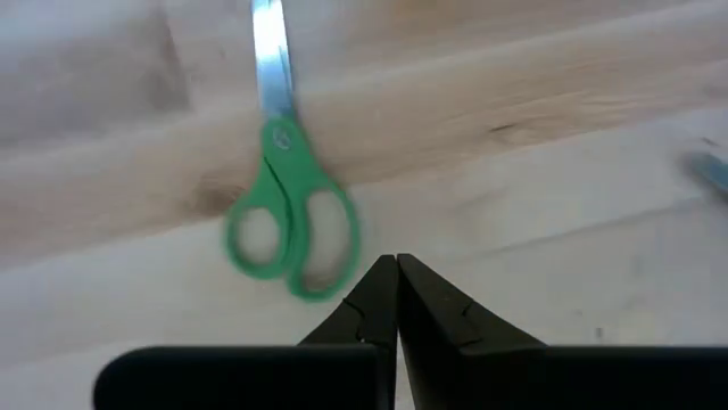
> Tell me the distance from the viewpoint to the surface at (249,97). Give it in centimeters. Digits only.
15.1
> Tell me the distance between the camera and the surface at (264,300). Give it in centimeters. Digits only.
17.1
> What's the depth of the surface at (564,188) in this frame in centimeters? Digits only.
17.4
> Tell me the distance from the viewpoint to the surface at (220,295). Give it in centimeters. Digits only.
16.8
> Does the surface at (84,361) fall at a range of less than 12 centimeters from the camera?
No.
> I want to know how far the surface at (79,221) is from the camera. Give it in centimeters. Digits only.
15.4
